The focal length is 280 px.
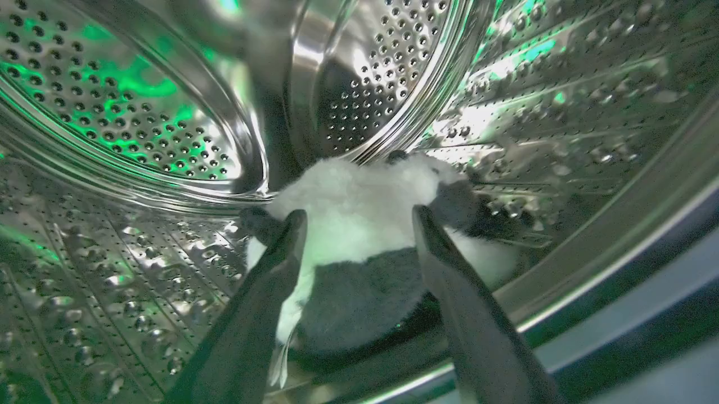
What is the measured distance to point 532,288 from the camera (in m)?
0.129

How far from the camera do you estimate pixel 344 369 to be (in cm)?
14.9

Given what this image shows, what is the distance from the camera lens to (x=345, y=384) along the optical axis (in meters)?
0.141

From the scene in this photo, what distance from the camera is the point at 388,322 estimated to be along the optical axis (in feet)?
0.513

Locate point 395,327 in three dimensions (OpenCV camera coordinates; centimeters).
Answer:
(2.3, 7.8, 15.8)

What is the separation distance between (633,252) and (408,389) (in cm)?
11.7

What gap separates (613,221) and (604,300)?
3.5cm

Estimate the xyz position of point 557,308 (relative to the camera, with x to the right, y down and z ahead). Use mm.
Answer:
(90, 51, 118)

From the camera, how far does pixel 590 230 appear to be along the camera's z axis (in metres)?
0.126

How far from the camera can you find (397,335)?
0.511ft

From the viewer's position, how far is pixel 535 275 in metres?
0.133

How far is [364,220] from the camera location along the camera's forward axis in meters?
0.153

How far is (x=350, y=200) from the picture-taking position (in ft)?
0.513

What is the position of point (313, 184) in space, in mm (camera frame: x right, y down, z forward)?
(-24, -5, 156)

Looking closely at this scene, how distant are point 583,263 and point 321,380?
142mm
